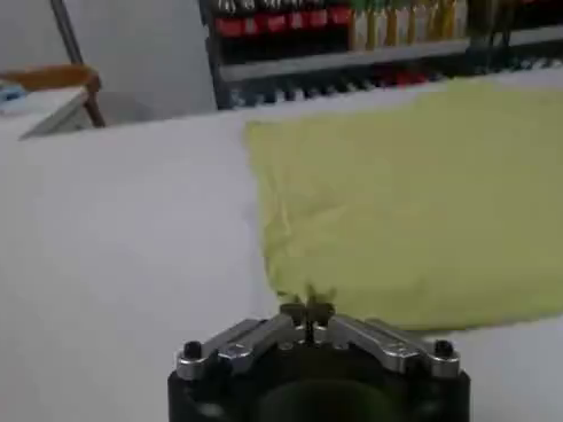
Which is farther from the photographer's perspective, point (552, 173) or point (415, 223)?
point (552, 173)

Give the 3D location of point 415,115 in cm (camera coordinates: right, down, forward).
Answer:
(19.4, -13.8, 54.6)

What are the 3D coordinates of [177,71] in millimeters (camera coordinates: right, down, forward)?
(-496, -662, 1806)

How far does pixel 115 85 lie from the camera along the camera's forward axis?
5.944ft

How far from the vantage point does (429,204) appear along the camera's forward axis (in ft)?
1.134

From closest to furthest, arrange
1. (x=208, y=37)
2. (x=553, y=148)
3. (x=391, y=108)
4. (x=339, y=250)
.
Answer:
(x=339, y=250)
(x=553, y=148)
(x=391, y=108)
(x=208, y=37)

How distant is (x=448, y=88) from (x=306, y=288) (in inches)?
20.55

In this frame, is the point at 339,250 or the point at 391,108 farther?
the point at 391,108

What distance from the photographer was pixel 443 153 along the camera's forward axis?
43.3 cm

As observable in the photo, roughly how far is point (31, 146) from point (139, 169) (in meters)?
0.253

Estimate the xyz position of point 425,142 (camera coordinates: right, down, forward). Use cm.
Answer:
(17.7, -8.3, 46.2)

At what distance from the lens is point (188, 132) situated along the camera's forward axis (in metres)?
0.578

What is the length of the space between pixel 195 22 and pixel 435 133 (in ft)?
5.048

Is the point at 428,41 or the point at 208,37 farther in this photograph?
the point at 428,41

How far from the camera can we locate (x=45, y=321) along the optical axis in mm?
265

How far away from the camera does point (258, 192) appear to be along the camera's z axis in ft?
1.290

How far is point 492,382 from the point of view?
19.7cm

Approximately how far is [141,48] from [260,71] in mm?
775

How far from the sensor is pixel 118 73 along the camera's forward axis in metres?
1.787

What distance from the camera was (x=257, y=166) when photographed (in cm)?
44.5

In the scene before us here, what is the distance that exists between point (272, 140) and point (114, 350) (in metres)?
0.341

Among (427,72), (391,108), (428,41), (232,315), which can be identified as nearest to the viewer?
(232,315)

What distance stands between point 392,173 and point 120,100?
178.0cm
